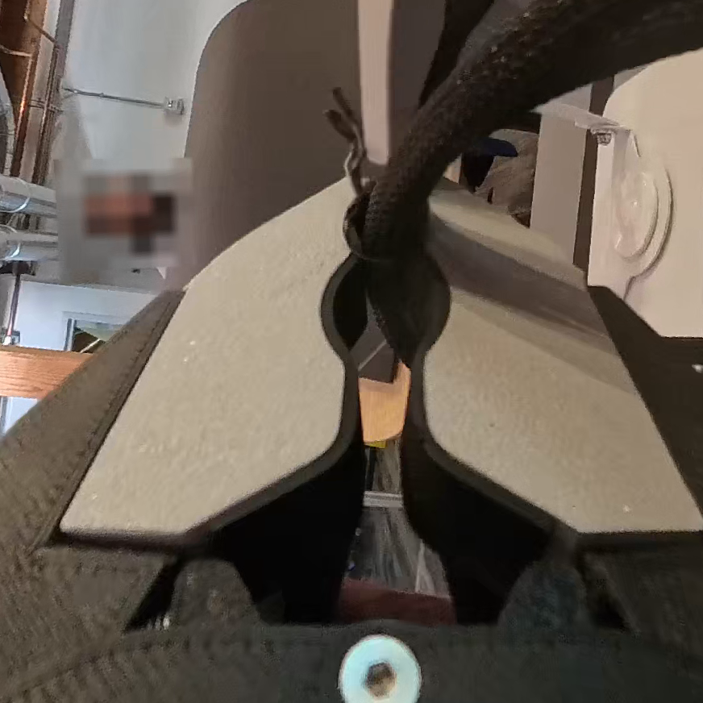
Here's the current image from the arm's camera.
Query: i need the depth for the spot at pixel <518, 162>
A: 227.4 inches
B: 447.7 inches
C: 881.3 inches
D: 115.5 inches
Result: D: 115.5 inches
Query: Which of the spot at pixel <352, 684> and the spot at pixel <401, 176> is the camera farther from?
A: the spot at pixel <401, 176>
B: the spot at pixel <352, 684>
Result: A: the spot at pixel <401, 176>
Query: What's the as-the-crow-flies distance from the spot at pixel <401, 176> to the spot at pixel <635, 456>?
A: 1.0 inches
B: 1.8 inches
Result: B: 1.8 inches
